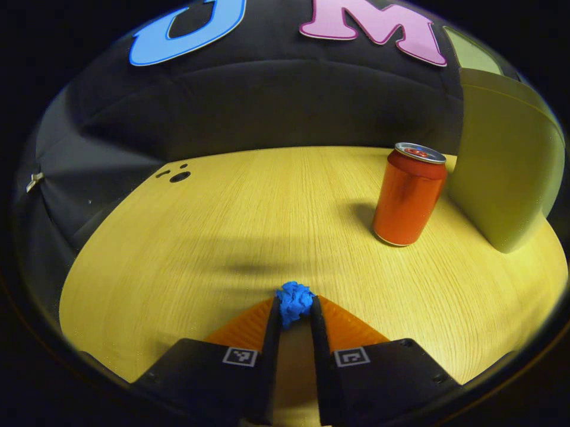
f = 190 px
* **viewer distance to the point at (203, 227):** 9.4 inches.
* **straight-line distance the point at (135, 229) to the point at (272, 167):** 11.6 inches.
* **the point at (199, 200) depth:** 11.7 inches.
